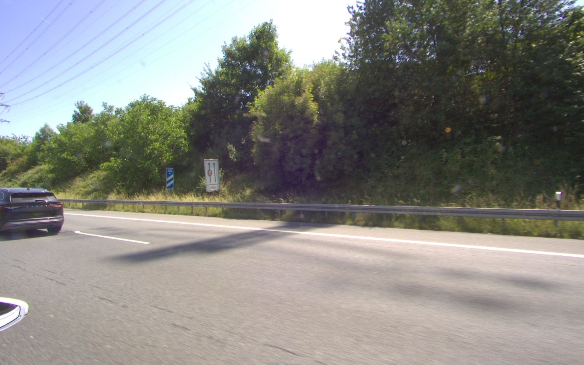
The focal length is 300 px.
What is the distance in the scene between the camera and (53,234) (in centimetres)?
1039

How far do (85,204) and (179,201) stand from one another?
1214 cm

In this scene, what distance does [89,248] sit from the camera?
768 cm

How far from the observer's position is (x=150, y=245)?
806cm

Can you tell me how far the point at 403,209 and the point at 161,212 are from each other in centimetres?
1523

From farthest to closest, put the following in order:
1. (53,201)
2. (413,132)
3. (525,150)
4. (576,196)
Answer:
(413,132)
(525,150)
(576,196)
(53,201)

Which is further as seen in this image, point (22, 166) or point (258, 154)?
point (22, 166)

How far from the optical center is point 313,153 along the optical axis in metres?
18.2

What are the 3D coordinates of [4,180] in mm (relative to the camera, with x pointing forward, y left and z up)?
(54746, 52728, 1369)

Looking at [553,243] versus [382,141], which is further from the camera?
[382,141]

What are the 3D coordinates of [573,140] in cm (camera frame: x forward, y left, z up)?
(1256, -1182, 195)

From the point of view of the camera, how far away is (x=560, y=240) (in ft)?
28.6

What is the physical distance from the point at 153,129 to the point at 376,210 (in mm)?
23879

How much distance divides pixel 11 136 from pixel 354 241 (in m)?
101

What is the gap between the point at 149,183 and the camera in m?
29.0

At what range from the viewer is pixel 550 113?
15101mm

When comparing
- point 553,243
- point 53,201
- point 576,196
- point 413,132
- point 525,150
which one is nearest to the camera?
point 553,243

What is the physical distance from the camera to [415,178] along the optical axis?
16219mm

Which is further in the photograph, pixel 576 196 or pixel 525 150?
pixel 525 150

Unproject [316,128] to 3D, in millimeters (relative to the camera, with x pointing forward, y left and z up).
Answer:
(17616, -1448, 3394)

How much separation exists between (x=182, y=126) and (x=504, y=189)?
2622 centimetres

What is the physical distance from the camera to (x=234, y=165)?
24320 millimetres

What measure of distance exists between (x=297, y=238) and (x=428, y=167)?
10126mm
